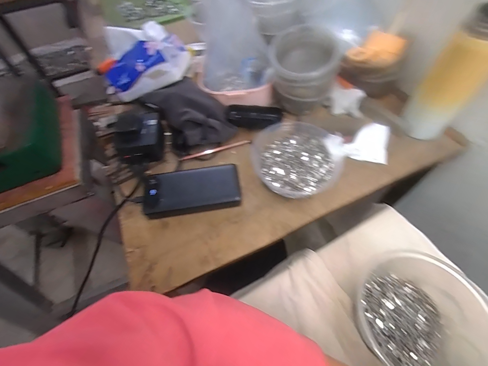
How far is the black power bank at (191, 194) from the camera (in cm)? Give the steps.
Endpoints: (142, 198), (240, 184)
Actual size ≈ 16.0 cm
Size in pixels = sqrt((240 - 142)^2 + (198 - 184)^2) = 99 px
Focal length ≈ 240 px
Distance = focal length * actual size / size in pixels = 240 * 16.0 / 99 = 38.8 cm
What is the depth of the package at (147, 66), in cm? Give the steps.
Endpoints: (111, 55), (191, 55)
Actual size ≈ 15.3 cm
Size in pixels = 191 - 111 = 80 px
Distance = focal length * actual size / size in pixels = 240 * 15.3 / 80 = 45.9 cm
